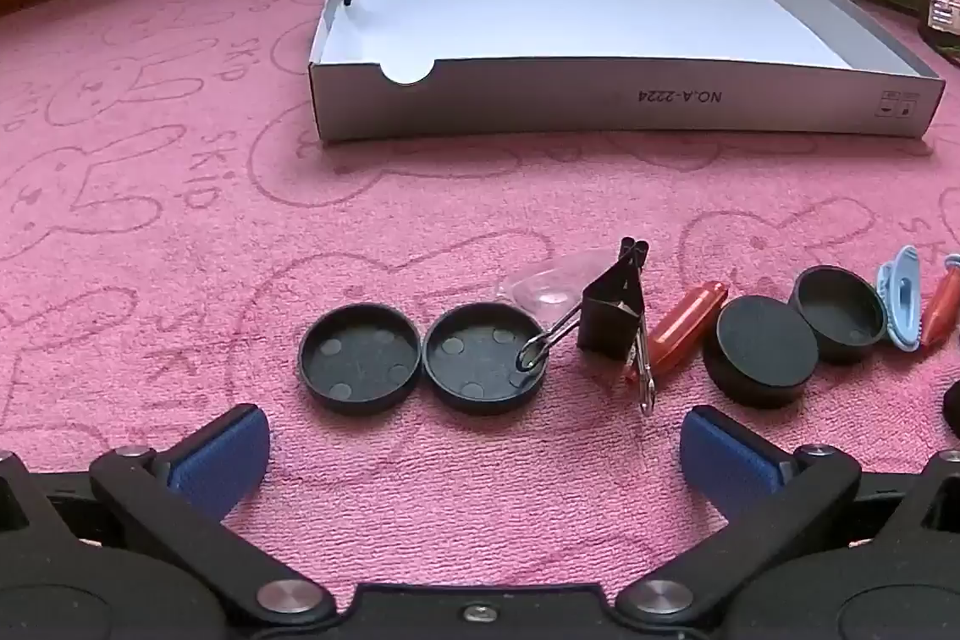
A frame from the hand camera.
What is the depth value of the pink cloth?
=> 21.9 cm, roughly.
the black lid at (361, 355), width
=> 3.4 cm, roughly.
How far would I have to move to get from the binder clip at (606, 320) to the black lid at (361, 355) in a straight line?
=> Roughly 6.7 cm in a straight line.
